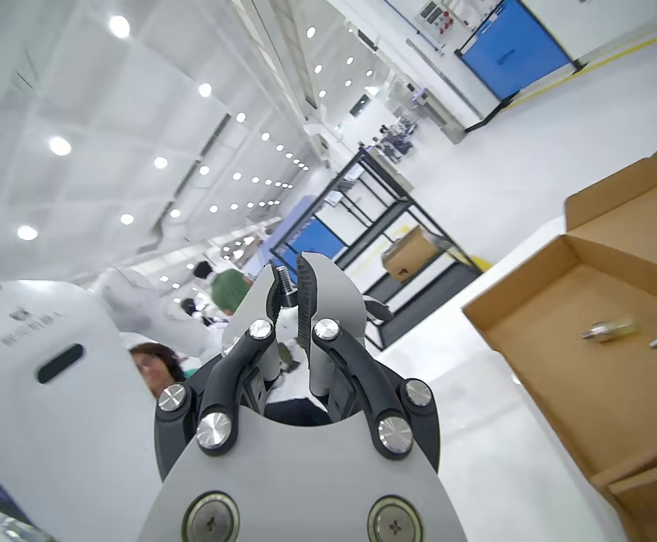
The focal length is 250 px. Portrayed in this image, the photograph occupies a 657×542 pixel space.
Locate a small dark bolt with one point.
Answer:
(284,282)

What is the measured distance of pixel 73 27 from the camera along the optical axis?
64.02 inches

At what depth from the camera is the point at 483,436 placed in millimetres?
324

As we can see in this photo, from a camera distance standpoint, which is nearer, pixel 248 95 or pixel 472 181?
pixel 472 181

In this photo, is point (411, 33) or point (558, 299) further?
point (411, 33)

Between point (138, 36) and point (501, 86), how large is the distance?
13.488ft

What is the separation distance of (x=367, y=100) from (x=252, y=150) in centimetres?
247.5

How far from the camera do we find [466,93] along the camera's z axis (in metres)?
3.15

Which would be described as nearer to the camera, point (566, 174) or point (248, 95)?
point (566, 174)

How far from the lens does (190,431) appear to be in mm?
63

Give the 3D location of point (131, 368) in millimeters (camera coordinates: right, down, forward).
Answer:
(-290, 185, 377)

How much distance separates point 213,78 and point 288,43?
1.43 metres

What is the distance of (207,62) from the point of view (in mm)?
2799

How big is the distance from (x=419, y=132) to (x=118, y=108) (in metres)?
4.19

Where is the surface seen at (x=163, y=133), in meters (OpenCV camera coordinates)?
(-1.876, -1.465, 3.045)

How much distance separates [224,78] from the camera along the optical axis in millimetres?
3164

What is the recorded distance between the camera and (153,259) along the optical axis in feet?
14.80

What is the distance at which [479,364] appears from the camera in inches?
16.33
